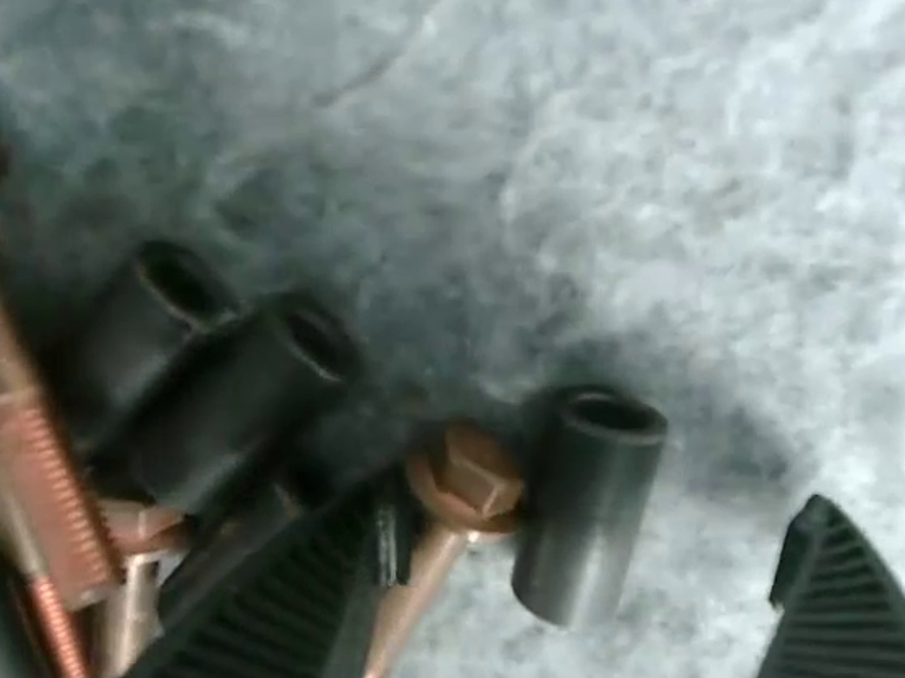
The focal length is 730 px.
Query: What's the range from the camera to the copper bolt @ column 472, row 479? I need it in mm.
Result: ~108 mm
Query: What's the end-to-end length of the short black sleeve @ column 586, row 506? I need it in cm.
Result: ~3.6 cm
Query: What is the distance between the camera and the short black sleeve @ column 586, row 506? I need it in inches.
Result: ~4.1 in
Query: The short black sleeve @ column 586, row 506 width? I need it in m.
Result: ~0.017 m
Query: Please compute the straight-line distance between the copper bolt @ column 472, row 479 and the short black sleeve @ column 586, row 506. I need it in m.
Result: ~0.017 m
